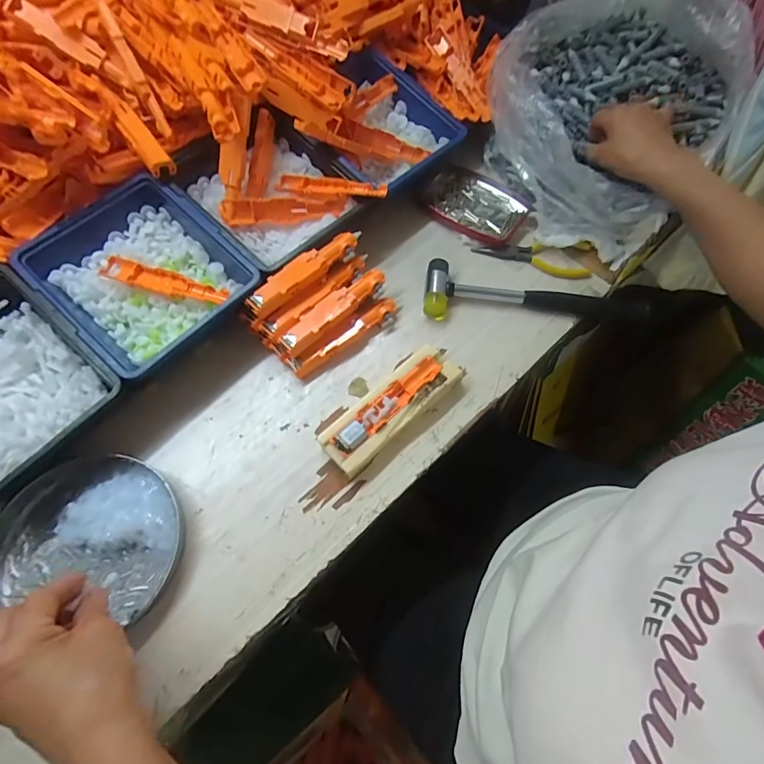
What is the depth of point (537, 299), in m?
0.457
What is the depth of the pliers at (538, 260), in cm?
49.0
